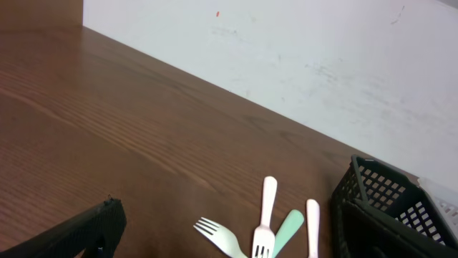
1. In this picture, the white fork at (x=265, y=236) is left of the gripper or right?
right
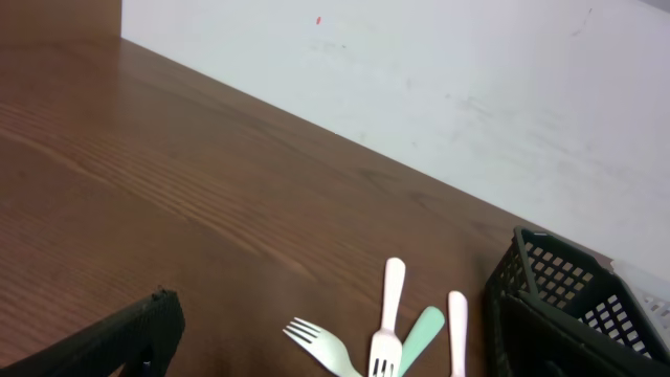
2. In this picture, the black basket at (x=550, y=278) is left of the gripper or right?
right
